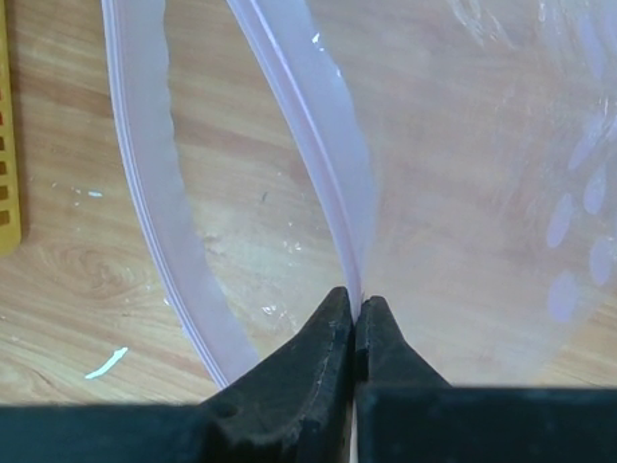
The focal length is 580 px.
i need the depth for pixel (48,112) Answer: It's roughly 37.4 centimetres from the lens.
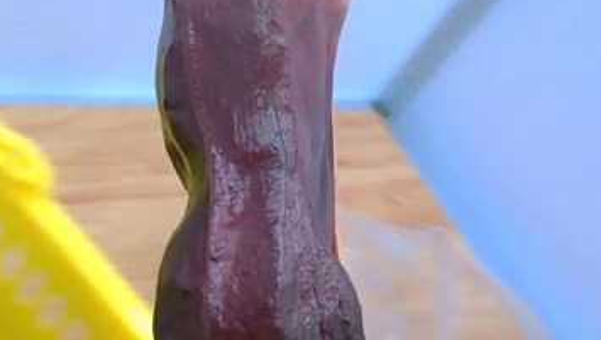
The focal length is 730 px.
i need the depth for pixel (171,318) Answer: It's roughly 8.7 centimetres from the lens.
